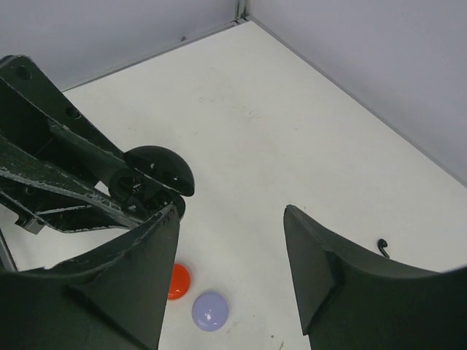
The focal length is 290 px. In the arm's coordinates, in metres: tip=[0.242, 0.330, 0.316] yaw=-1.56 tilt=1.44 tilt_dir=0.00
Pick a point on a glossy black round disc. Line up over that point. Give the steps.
Glossy black round disc: pixel (161, 164)
Where the gripper would land: (216, 298)
Offset right in the picture ~ -0.042 m
Offset up in the picture ~ 0.031 m
Picture right, in the arm's axes = (cos(yaw), sin(yaw)) = (cos(-1.56), sin(-1.56)) = (0.011, -1.000)
Picture up, in the arm's axes = (-sin(yaw), cos(yaw)) = (1.000, 0.011)
Move = offset right * picture right + offset up * picture up = -0.042 * (0.011, -1.000) + 0.031 * (1.000, 0.011) = (0.031, 0.042) m
Goal = tip + move = (0.242, 0.330) + (0.031, 0.042) = (0.273, 0.372) m
Length of the move = sqrt(0.031**2 + 0.042**2) = 0.052 m
Lined up before the move (within 0.02 m)? 0.052 >= 0.02, so no
